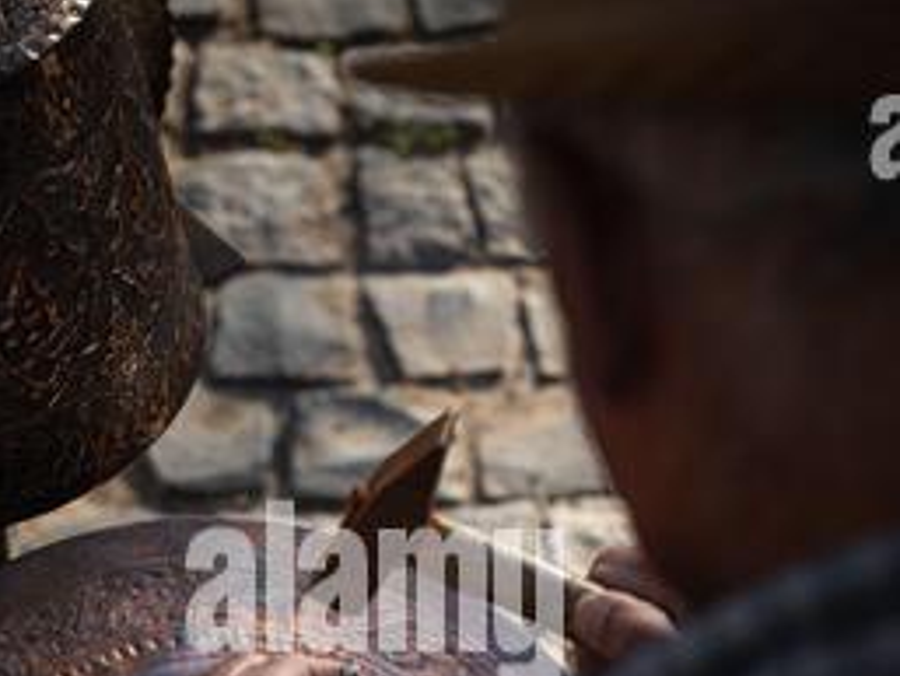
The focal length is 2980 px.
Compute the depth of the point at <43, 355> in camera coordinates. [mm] about 1060 millimeters
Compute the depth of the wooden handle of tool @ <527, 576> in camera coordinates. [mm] about 1251 millimeters
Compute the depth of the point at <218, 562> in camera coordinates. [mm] about 1197 millimeters
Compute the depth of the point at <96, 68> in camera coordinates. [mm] about 1041 millimeters
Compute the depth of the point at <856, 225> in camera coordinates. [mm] about 742 millimeters
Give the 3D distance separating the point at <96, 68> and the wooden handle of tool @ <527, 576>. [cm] about 31.6 centimeters
